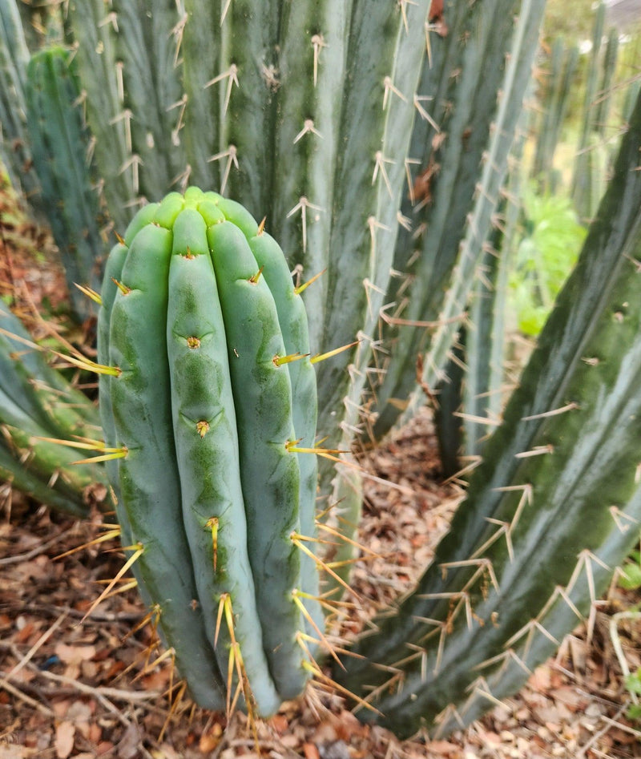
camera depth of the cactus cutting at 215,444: 369 millimetres
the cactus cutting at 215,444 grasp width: 95 millimetres
